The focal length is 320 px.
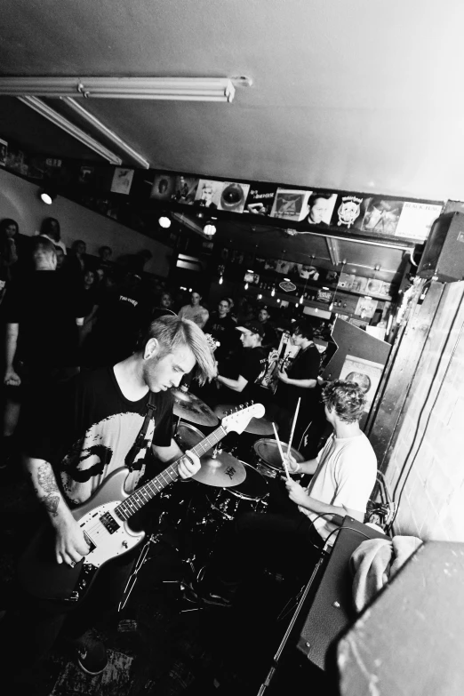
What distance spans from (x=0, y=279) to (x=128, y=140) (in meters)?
3.59

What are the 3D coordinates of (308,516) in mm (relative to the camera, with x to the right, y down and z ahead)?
(587, 1289, 2457)

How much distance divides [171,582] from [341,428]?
6.00 ft

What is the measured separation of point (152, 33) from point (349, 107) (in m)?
1.59

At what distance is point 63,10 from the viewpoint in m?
2.51

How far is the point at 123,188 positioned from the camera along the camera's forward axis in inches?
206

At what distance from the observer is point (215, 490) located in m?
2.81

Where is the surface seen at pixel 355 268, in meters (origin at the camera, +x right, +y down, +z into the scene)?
(2.77, -1.80, 7.23)

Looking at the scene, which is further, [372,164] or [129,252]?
[129,252]

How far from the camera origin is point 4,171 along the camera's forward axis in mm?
6758

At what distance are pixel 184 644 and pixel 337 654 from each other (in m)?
2.47

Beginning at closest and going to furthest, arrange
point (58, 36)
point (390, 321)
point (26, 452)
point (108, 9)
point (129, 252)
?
point (26, 452) < point (108, 9) < point (58, 36) < point (390, 321) < point (129, 252)

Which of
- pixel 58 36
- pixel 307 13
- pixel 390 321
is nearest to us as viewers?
pixel 307 13

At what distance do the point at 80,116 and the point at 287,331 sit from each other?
6.09 meters

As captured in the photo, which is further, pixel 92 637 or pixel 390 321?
pixel 390 321

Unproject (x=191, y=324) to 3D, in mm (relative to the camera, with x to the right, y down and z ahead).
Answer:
(-239, -142, 1901)

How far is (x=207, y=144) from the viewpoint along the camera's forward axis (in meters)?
3.86

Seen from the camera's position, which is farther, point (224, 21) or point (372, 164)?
point (372, 164)

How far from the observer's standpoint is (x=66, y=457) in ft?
5.60

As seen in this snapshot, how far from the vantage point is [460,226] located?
224cm

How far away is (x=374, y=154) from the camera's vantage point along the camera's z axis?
2.97 metres

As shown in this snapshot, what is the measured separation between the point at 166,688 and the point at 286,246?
7.27 metres

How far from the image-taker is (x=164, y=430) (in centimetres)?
210
